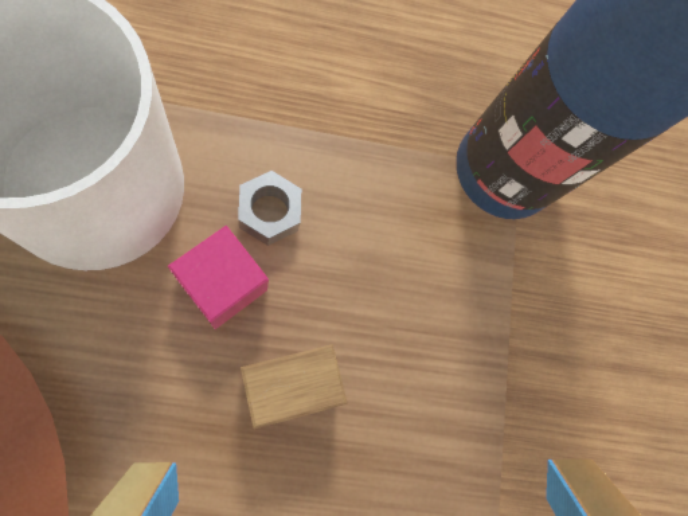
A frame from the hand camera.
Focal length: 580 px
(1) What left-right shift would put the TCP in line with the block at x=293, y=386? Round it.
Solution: left by 2 cm
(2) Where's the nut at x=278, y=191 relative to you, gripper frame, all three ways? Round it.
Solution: left by 3 cm, up by 5 cm and forward by 13 cm
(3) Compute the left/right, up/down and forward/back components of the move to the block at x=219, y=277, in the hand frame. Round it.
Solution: left by 5 cm, up by 2 cm and forward by 10 cm
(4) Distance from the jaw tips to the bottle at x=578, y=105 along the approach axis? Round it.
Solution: 7 cm
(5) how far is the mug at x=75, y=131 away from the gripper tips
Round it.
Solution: 20 cm
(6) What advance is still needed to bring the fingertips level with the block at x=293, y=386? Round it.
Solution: 8 cm
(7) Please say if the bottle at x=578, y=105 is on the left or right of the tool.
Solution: right
